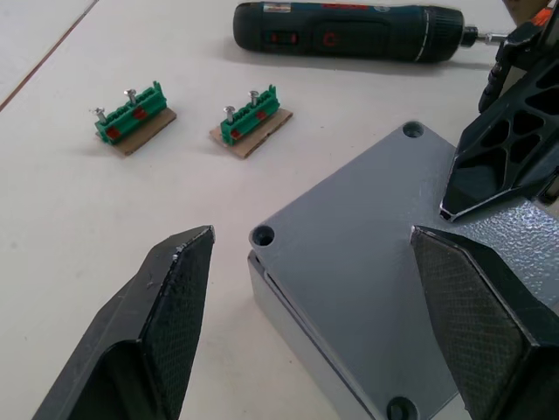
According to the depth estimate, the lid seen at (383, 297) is 10.2 cm from the camera.
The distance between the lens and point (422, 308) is 9.8 cm.
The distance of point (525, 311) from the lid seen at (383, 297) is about 4.4 cm.
